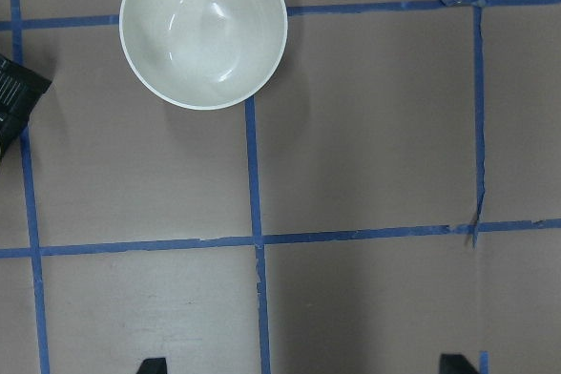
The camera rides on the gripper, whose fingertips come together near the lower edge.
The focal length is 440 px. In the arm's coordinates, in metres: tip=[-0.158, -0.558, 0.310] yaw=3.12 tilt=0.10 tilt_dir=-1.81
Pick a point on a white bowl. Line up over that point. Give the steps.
White bowl: pixel (204, 38)
Where the gripper would land: (273, 256)
Offset right in the picture ≈ -0.067 m
Offset up in the picture ≈ 0.227 m
Picture right, in the arm's axes = (cos(yaw), sin(yaw)) = (cos(3.12), sin(3.12)) = (-1.000, 0.022)
Picture up, in the arm's axes = (-sin(yaw), cos(yaw)) = (-0.022, -1.000)
Move = offset right * picture right + offset up * picture up = -0.067 * (-1.000, 0.022) + 0.227 * (-0.022, -1.000) = (0.062, -0.228) m
Target = tip + move = (-0.158, -0.558) + (0.062, -0.228) = (-0.096, -0.786) m
Distance to move = sqrt(0.062^2 + (-0.228)^2) = 0.236 m
Lined up before moving (within 0.02 m)? 0.236 >= 0.02, so no
